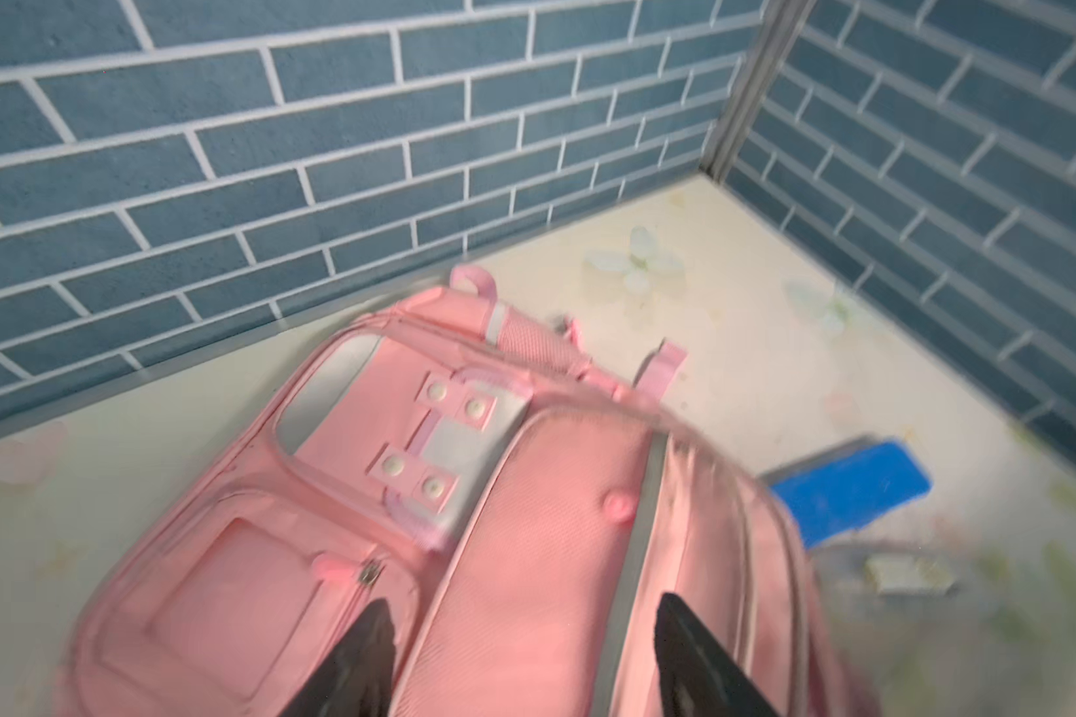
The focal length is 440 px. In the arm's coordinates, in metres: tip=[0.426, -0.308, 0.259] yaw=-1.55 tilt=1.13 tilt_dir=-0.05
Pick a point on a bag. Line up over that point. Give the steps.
Bag: at (453, 475)
Going straight down, the gripper lands at: (470, 684)
Gap right in the picture ≈ -0.019 m
Gap up in the picture ≈ 0.113 m
Picture right, in the arm's axes = (cos(yaw), sin(yaw)) = (cos(-1.55), sin(-1.55)) = (0.021, -1.000)
Picture up, in the arm's axes = (-sin(yaw), cos(yaw)) = (1.000, 0.021)
Move = gap right · picture right + gap up · picture up = -0.019 · (0.021, -1.000) + 0.113 · (1.000, 0.021) = (0.113, 0.021) m
New position = tip + move = (0.426, -0.308) + (0.113, 0.021) = (0.539, -0.287) m
Distance to move = √(0.113² + 0.021²) = 0.115 m
Lined up before moving (within 0.02 m)? 0.115 ≥ 0.02, so no
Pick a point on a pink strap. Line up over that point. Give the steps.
Pink strap: at (470, 273)
Going straight down, the gripper lands at: (470, 684)
Gap right in the picture ≈ -0.019 m
Gap up in the picture ≈ 0.351 m
Picture right, in the arm's axes = (cos(yaw), sin(yaw)) = (cos(-1.55), sin(-1.55)) = (0.021, -1.000)
Picture up, in the arm's axes = (-sin(yaw), cos(yaw)) = (1.000, 0.021)
Move = gap right · picture right + gap up · picture up = -0.019 · (0.021, -1.000) + 0.351 · (1.000, 0.021) = (0.351, 0.026) m
New position = tip + move = (0.426, -0.308) + (0.351, 0.026) = (0.777, -0.282) m
Distance to move = √(0.351² + 0.026²) = 0.352 m
Lined up before moving (within 0.02 m)? 0.352 ≥ 0.02, so no
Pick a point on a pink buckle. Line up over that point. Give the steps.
Pink buckle: at (448, 396)
Going straight down, the gripper lands at: (470, 684)
Gap right in the picture ≈ -0.027 m
Gap up in the picture ≈ 0.174 m
Picture right, in the arm's axes = (cos(yaw), sin(yaw)) = (cos(-1.55), sin(-1.55)) = (0.021, -1.000)
Picture up, in the arm's axes = (-sin(yaw), cos(yaw)) = (1.000, 0.021)
Move = gap right · picture right + gap up · picture up = -0.027 · (0.021, -1.000) + 0.174 · (1.000, 0.021) = (0.173, 0.031) m
New position = tip + move = (0.426, -0.308) + (0.173, 0.031) = (0.599, -0.277) m
Distance to move = √(0.173² + 0.031²) = 0.176 m
Lined up before moving (within 0.02 m)? 0.176 ≥ 0.02, so no
